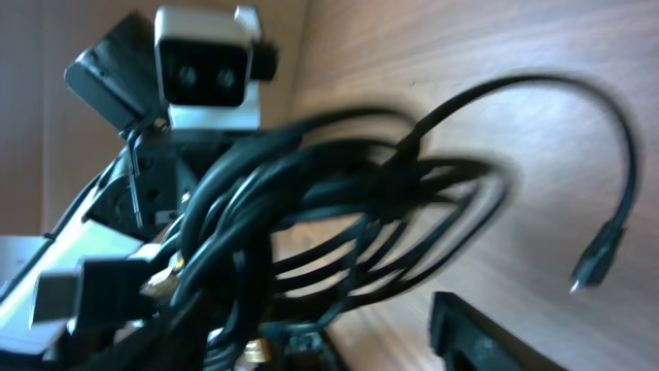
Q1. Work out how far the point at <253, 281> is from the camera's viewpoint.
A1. 10.8 centimeters

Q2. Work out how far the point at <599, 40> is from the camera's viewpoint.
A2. 25.7 centimeters

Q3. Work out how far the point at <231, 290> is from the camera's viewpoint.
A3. 10.9 centimeters

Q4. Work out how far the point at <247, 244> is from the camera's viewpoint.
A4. 10.2 centimeters

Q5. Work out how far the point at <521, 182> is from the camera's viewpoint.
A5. 30.4 centimeters

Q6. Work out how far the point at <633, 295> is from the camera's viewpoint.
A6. 22.4 centimeters

